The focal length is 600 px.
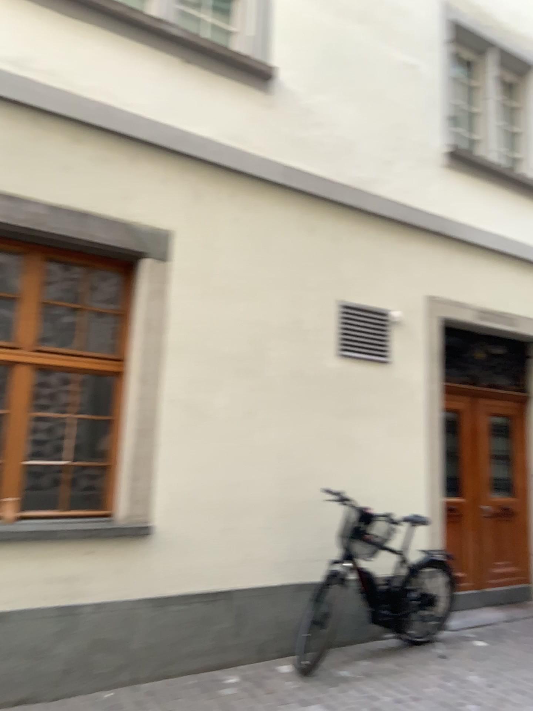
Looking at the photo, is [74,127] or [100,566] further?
[74,127]

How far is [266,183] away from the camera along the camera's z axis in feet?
16.2

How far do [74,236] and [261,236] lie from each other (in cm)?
149

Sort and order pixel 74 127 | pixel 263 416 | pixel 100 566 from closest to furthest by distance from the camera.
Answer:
pixel 100 566 → pixel 74 127 → pixel 263 416

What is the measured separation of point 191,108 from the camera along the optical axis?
4.64 metres

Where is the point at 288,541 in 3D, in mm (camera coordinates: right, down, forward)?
(163, 1457, 4648)

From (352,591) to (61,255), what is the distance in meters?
3.32

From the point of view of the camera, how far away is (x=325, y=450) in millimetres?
4918

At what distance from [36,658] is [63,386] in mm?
1685

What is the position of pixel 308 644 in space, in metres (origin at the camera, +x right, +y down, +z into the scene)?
(0.31, 2.20, 4.53)

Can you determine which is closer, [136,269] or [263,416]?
[136,269]

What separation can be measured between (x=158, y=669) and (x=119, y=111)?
3815mm

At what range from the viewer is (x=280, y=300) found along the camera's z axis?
4.87m

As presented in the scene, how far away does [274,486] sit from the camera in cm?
465

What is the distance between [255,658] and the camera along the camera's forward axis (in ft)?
14.2

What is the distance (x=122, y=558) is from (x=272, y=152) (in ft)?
10.7

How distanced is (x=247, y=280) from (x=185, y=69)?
1.71 metres

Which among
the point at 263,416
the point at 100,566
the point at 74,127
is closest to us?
the point at 100,566

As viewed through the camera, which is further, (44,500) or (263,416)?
(263,416)

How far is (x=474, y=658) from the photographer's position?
14.7ft

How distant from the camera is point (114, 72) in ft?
14.1

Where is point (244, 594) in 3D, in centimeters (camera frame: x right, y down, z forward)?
(-17, 176, 438)

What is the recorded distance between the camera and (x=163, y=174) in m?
4.45
